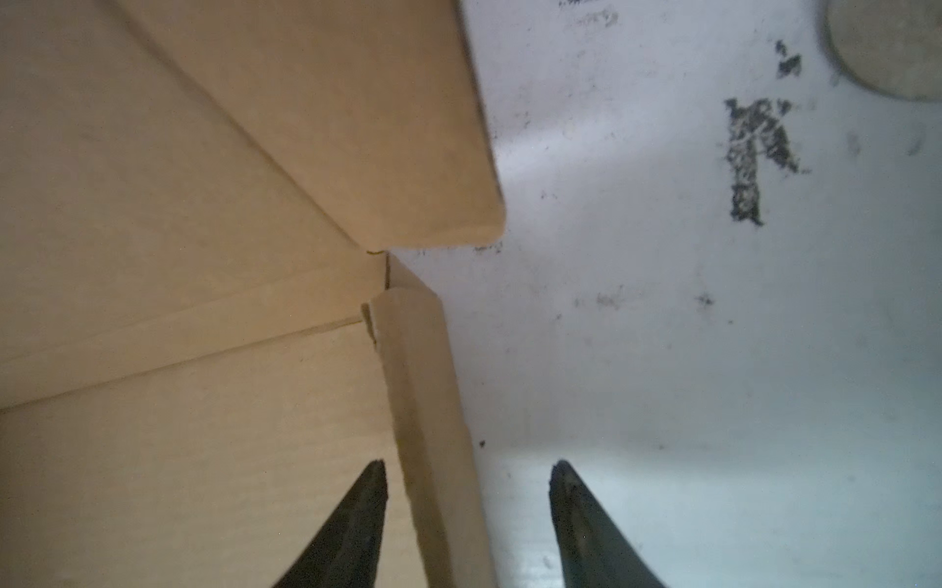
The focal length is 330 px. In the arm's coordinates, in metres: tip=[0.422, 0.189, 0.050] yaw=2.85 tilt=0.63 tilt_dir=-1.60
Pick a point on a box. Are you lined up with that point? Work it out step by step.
Box: at (165, 466)
Where the gripper would land if it went straight down: (484, 437)
Error right in the picture: about -0.152 m
Error up in the picture: about -0.021 m
Picture right, in the arm's axes = (cos(yaw), sin(yaw)) = (cos(2.85), sin(2.85)) = (-0.958, 0.287)
Picture up, in the arm's axes = (-sin(yaw), cos(yaw)) = (-0.287, -0.958)
Move = error right * picture right + error up * picture up = -0.152 * (-0.958, 0.287) + (-0.021) * (-0.287, -0.958) = (0.152, -0.024) m
Goal = tip + move = (0.422, 0.189) + (0.152, -0.024) = (0.574, 0.165) m
Distance to move = sqrt(0.152^2 + (-0.024)^2) = 0.154 m
Lined up (within 0.02 m)? 0.154 >= 0.02, so no
